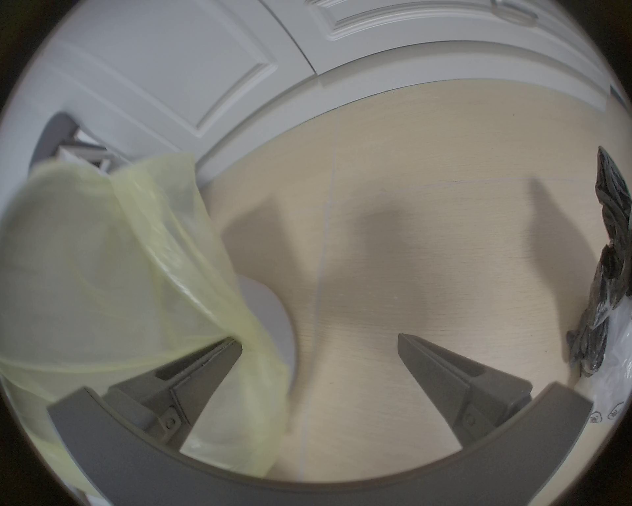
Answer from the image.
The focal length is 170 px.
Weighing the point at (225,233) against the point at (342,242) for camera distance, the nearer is the point at (342,242).
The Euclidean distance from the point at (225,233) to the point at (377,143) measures 32.1 cm.
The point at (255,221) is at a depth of 28.5 cm.
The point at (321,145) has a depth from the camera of 26.7 cm.
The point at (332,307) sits 16.6 cm from the camera.
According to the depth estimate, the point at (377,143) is 20.6 cm from the camera.
